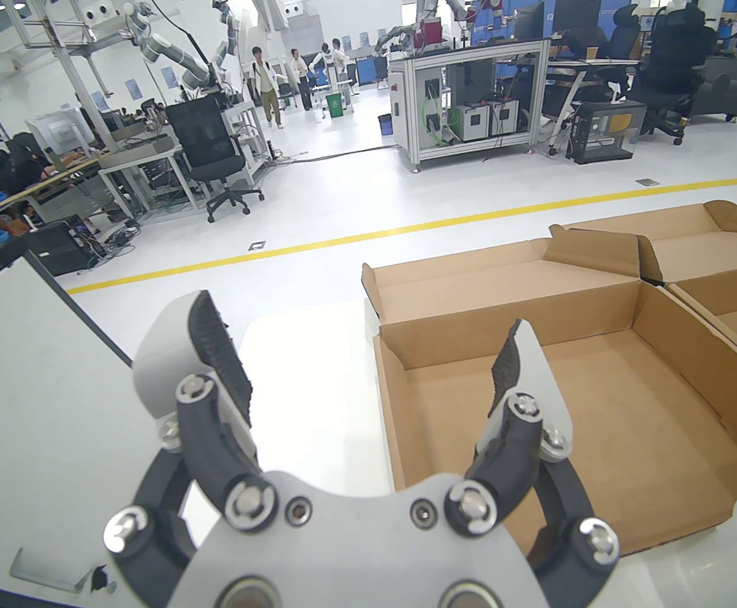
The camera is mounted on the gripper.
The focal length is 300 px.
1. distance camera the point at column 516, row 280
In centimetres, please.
40.7 centimetres
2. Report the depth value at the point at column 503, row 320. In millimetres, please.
348 millimetres
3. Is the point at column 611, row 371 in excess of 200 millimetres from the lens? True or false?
true
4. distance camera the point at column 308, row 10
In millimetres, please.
5136 millimetres
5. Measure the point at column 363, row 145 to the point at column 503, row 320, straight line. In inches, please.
167.1 inches
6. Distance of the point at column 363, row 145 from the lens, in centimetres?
398.5 centimetres
